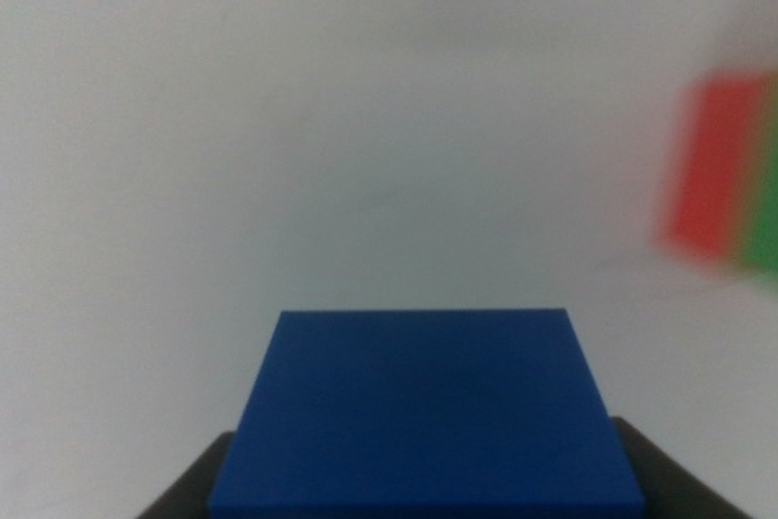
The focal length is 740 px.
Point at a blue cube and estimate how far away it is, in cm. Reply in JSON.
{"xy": [427, 473], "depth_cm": 10.1}
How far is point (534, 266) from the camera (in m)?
0.257
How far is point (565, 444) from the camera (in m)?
0.108
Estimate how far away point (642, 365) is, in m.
0.268
